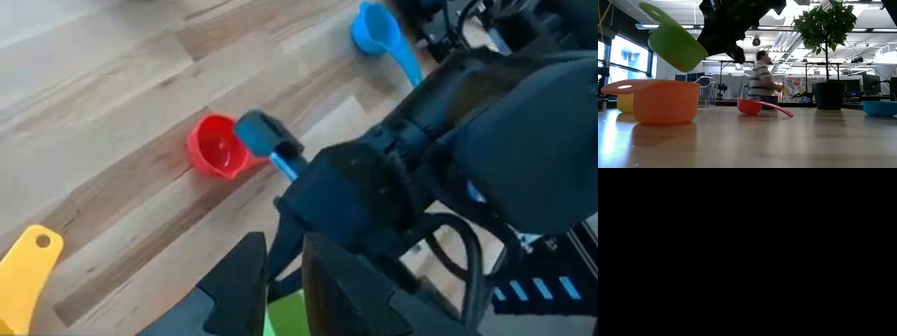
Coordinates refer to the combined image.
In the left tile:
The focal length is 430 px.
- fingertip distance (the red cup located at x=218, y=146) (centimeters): 33.5
